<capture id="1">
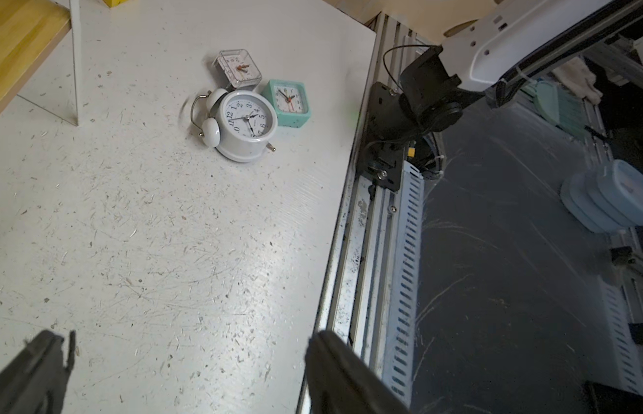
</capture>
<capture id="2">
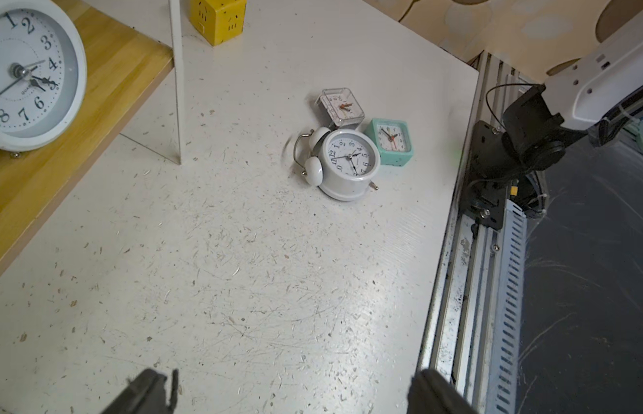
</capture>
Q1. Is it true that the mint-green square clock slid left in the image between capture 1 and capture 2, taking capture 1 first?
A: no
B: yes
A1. A

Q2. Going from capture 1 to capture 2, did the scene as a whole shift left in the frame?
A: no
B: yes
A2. A

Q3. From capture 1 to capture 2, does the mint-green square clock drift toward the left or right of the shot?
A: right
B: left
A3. A

